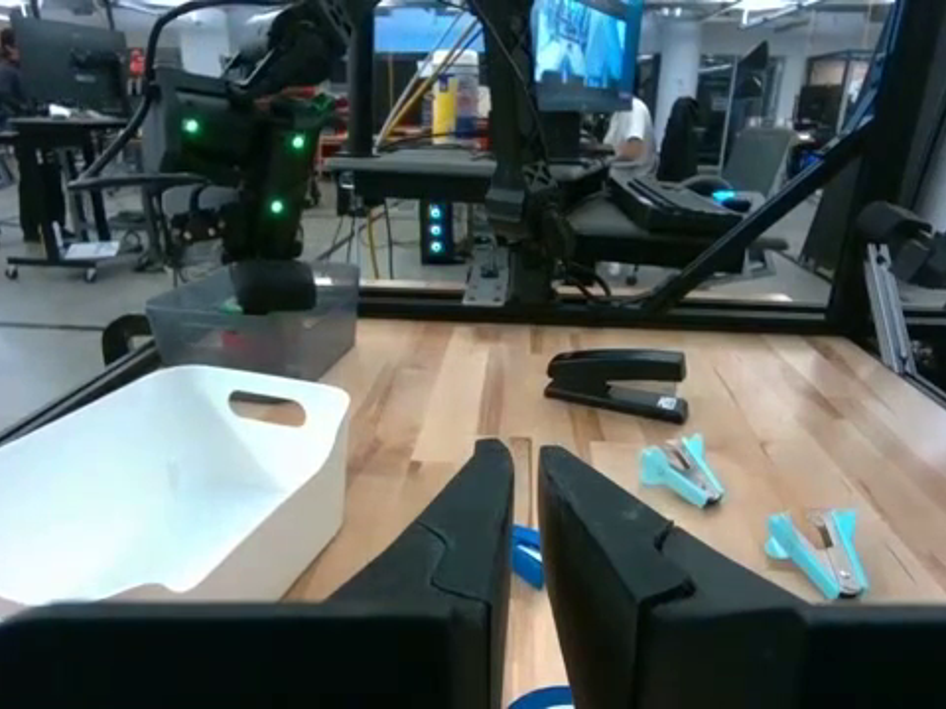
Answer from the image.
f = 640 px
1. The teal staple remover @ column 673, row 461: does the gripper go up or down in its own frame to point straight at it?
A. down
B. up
A
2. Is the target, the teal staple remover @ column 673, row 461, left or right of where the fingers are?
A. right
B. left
A
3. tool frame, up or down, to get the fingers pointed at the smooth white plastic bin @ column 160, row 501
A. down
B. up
A
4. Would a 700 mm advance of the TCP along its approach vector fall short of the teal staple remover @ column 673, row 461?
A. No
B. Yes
A
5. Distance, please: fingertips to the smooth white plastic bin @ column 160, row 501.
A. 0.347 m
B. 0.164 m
A
